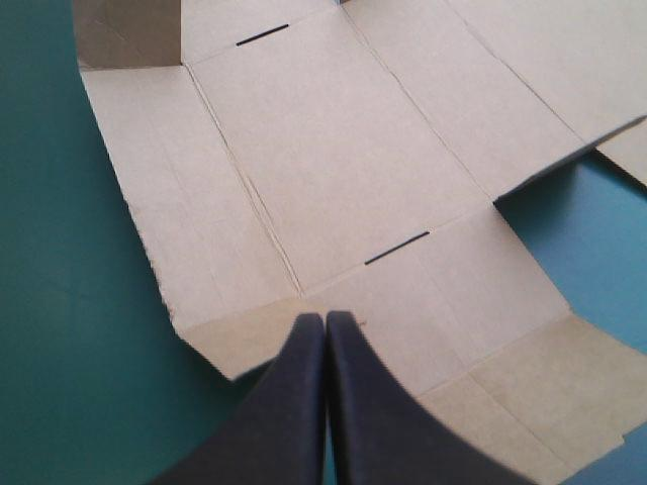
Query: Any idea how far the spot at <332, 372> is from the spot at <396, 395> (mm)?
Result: About 18 millimetres
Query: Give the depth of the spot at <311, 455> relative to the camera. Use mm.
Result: About 66 millimetres
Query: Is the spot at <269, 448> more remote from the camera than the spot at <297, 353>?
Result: Nope
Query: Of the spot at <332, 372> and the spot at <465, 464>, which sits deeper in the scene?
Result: The spot at <332, 372>
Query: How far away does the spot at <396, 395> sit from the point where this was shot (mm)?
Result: About 81 millimetres
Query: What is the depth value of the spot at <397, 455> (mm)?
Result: About 63 millimetres
